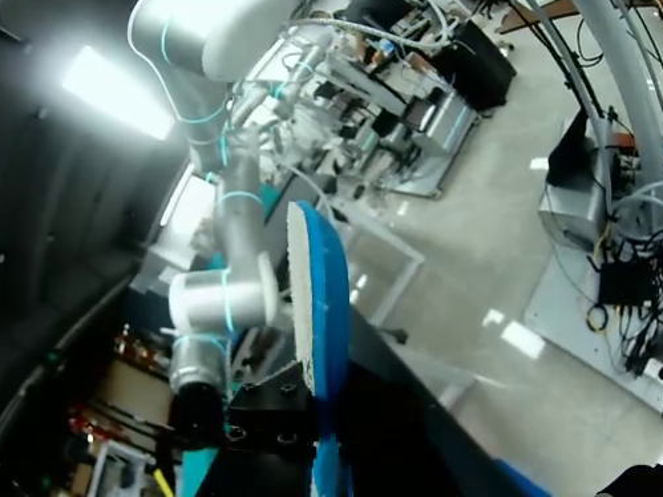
depth at the insole at [318, 312]:
0.3 ft
nearer to lens (the spot at [136, 374] / the spot at [427, 335]):
the spot at [427, 335]
camera-to-spot at [121, 387] distance:
9.9 ft
